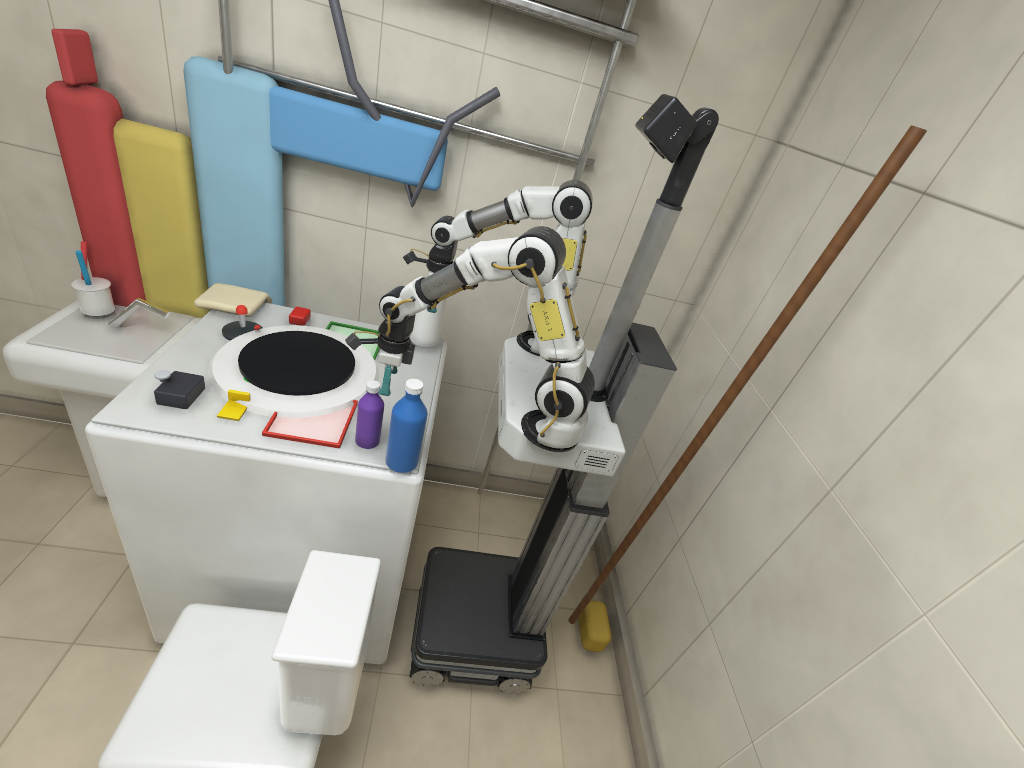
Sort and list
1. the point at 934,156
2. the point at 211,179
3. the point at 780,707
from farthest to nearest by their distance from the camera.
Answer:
1. the point at 211,179
2. the point at 780,707
3. the point at 934,156

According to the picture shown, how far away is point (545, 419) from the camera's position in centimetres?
103.1

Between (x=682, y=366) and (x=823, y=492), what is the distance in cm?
83.8

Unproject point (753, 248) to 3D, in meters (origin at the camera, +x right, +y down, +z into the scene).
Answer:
(0.799, -0.448, 1.594)

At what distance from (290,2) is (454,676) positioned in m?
2.118

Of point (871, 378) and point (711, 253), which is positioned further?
point (711, 253)

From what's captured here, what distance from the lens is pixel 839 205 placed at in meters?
1.259

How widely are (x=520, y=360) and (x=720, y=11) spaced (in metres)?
1.170

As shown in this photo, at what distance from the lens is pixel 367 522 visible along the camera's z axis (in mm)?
1244

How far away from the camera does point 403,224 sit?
1708 millimetres

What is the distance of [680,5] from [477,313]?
1144mm

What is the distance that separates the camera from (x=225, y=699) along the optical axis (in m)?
1.141

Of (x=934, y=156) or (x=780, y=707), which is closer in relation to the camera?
(x=934, y=156)

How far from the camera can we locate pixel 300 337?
1428mm

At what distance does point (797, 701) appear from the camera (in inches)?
43.22

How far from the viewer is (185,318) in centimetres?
174.7

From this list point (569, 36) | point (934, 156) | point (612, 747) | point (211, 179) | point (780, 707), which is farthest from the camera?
point (612, 747)

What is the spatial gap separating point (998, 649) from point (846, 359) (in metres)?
0.614

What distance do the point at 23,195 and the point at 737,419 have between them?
2473 mm

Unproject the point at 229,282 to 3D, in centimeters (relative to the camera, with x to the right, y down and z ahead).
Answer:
(-99.9, -35.9, 170.4)

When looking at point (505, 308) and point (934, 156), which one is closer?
point (934, 156)

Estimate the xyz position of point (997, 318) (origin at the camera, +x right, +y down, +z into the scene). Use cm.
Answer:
(85.4, -11.5, 84.7)

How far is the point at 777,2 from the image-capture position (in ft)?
4.495
